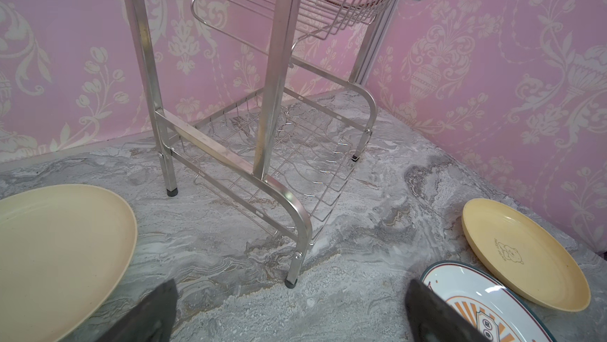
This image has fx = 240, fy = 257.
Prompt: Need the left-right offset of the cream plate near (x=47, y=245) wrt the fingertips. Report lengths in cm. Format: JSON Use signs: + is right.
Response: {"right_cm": -30}

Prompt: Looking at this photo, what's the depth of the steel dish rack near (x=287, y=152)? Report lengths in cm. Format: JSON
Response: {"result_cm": 52}

